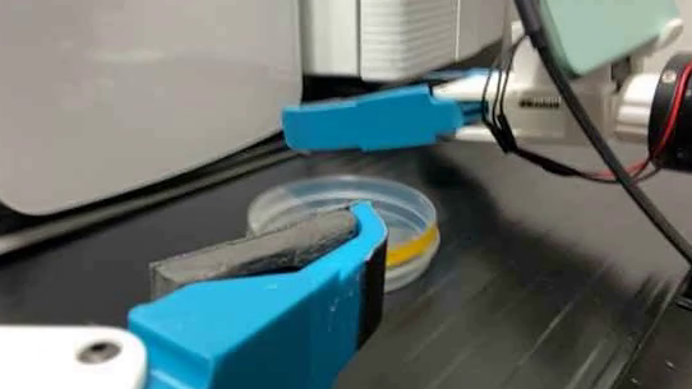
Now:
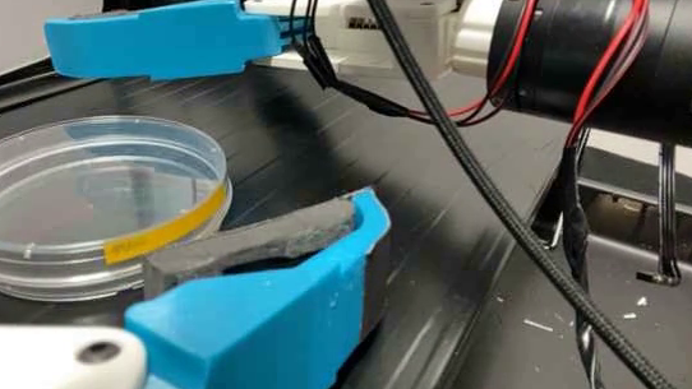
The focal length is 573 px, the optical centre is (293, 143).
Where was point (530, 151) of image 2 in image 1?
[683, 220]
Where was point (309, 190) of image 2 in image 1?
[486, 241]
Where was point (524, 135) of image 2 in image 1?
[677, 207]
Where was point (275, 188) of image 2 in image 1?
[457, 238]
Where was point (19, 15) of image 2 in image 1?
[246, 105]
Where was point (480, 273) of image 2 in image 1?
[640, 307]
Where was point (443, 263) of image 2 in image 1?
[607, 298]
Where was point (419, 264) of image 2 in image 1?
[587, 298]
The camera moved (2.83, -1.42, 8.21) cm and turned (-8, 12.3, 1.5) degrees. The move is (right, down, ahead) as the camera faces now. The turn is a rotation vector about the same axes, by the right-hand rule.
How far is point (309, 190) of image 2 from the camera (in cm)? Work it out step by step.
Same point in image 1: (486, 241)
Lens distortion: small
Without the rotation = (486, 241) rotated by (8, -12.3, -1.5) degrees = (356, 154)
Disparity in x = 356 - 309 = 47 px
Pixels from centre = 356 - 293 = 63 px
Depth = (focal length · move right - pixels from centre · move ahead) / disparity = (573 · 2.83 - 63 · 8.21) / 47 = (1621.59 - 517.23) / 47 = 1104.36 / 47 = 23.5 cm
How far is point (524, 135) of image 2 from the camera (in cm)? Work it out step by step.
Same point in image 1: (677, 207)
Lens distortion: small
Without the rotation = (677, 207) rotated by (8, -12.3, -1.5) degrees = (518, 116)
Disparity in y = 116 - 135 = -19 px
Pixels from centre = 116 - 143 = -27 px
Depth = (focal length · move down - pixels from centre · move ahead) / disparity = (573 · (-1.42) - (-27) · 8.21) / (-19) = (-813.66 - (-221.67)) / (-19) = -591.99 / (-19) = 31.2 cm
